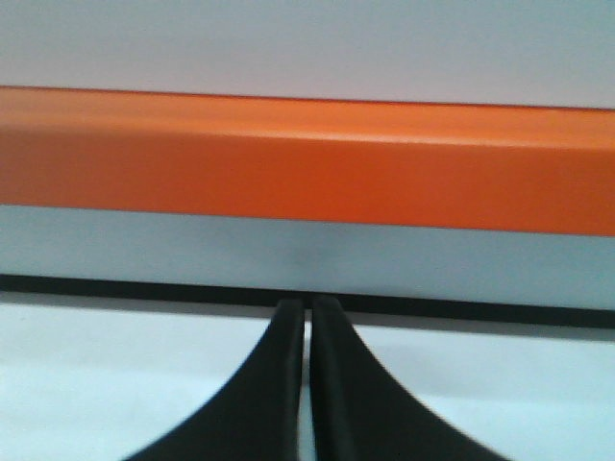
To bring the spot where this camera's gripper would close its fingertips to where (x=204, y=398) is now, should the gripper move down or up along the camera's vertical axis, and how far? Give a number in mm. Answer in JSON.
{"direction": "down", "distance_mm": 30}

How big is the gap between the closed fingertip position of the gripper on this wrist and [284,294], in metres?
0.04

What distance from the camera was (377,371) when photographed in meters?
0.09

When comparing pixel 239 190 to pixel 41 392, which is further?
pixel 41 392

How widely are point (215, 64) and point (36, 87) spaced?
4.4cm

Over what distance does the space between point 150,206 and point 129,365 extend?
0.06 metres

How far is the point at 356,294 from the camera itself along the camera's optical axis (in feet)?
0.50

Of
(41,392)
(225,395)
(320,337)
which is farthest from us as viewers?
(41,392)

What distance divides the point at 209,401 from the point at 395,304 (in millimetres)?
92

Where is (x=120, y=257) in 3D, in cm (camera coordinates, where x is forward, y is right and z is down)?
(15.2, -6.0, 1.4)

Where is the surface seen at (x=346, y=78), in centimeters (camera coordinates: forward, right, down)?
(11.0, 0.8, -3.1)

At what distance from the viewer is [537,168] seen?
0.330ft

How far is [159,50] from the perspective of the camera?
10.8 cm

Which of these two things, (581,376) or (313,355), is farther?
(581,376)

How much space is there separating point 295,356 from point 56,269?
0.10 m

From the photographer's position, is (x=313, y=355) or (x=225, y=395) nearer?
(x=225, y=395)

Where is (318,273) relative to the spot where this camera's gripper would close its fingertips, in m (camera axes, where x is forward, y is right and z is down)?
(0.027, 0.003, -0.012)

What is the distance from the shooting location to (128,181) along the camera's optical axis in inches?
4.28

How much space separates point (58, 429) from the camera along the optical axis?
0.13 m

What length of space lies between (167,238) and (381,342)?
0.239 ft

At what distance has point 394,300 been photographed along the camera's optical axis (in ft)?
0.51

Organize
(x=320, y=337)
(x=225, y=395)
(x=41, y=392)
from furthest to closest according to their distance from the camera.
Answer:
(x=41, y=392) → (x=320, y=337) → (x=225, y=395)

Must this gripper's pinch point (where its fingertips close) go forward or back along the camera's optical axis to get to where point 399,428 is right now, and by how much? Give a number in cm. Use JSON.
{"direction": "back", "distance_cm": 5.3}

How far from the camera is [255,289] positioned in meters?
0.16

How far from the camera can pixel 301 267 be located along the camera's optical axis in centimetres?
14.6

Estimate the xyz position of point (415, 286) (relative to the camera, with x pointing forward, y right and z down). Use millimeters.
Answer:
(150, 33, 23)

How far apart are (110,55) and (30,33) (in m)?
0.02
